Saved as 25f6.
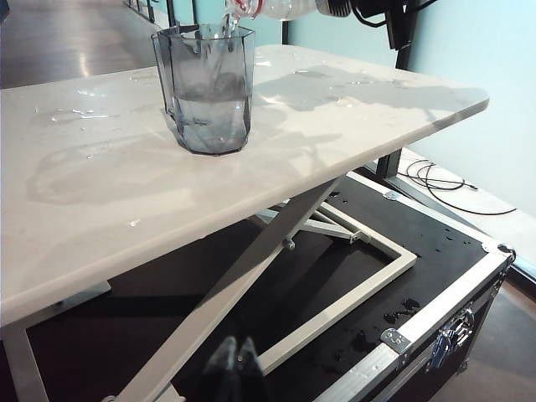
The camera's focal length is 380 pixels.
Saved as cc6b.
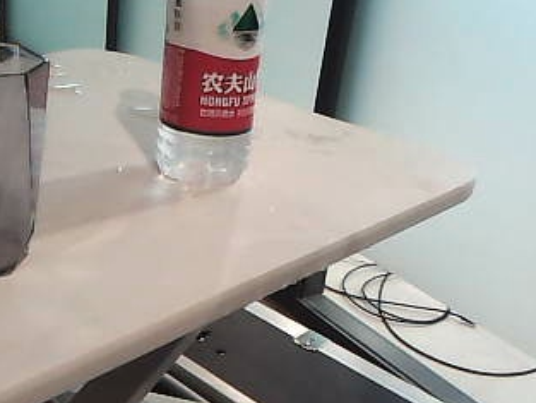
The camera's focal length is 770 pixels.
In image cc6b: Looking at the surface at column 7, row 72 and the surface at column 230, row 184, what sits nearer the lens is the surface at column 7, row 72.
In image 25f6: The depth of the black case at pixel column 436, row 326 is 59.4 cm.
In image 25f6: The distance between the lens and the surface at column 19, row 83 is 327.3 cm.
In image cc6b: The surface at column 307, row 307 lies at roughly 183.5 cm from the camera.
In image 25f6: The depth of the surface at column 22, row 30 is 510.0 cm.
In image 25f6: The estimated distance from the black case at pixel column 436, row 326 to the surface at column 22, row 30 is 631.6 cm.
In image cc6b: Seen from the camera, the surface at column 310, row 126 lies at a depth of 68.3 cm.
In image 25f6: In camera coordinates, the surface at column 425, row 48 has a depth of 144.9 cm.
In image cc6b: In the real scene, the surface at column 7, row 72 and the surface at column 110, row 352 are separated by 13.2 cm, point to point.
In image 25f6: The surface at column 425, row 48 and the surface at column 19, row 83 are 334.8 cm apart.
